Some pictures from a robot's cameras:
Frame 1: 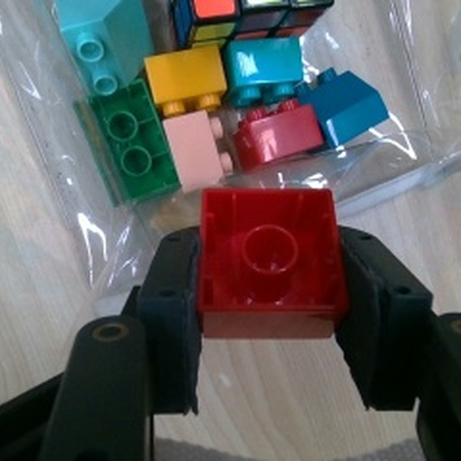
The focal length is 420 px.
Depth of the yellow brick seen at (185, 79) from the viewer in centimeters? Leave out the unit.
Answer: 17.3
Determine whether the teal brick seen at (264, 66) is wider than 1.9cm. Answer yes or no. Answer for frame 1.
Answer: Yes.
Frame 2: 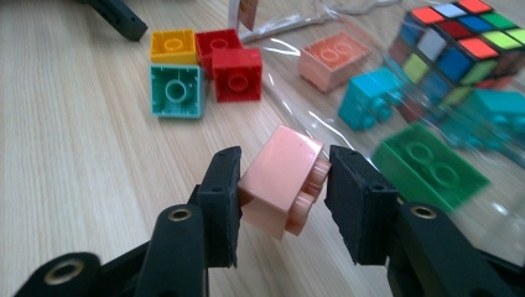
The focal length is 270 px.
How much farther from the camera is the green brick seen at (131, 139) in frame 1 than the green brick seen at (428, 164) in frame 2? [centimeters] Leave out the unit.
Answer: 4.0
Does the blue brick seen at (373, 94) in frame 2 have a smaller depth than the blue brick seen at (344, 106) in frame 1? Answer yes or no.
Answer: Yes.
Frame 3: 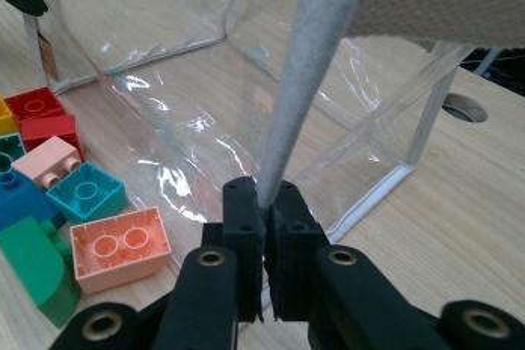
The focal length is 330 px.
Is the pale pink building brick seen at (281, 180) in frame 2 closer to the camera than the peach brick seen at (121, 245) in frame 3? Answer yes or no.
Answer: Yes.
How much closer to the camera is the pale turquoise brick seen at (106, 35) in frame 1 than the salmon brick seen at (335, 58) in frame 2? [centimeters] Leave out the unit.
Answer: 4.2
